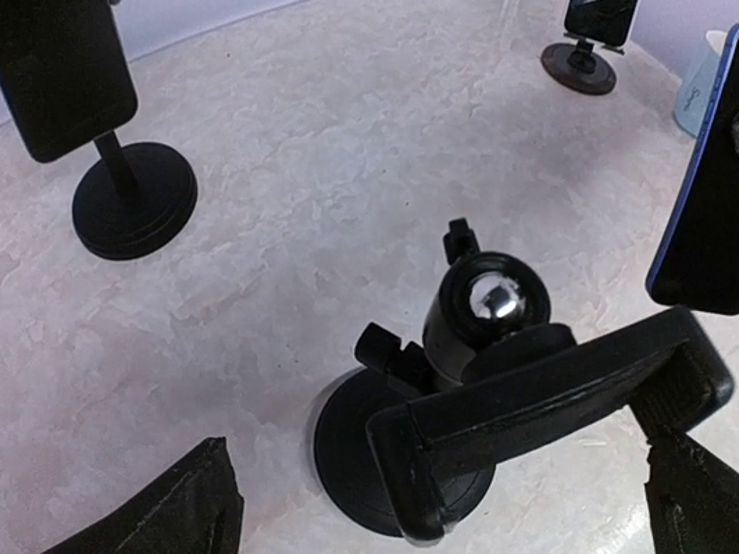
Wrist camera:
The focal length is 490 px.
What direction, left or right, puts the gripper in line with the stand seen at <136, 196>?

Left

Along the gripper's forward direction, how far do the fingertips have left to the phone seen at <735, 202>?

13 centimeters

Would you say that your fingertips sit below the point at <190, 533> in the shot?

No

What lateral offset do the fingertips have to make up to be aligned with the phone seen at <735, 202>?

14 centimeters to the right

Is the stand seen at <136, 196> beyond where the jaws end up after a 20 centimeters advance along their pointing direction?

Yes

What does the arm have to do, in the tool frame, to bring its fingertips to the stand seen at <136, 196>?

24 centimeters to the left; 4 centimeters down; 25 centimeters forward

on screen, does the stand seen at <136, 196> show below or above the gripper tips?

Above

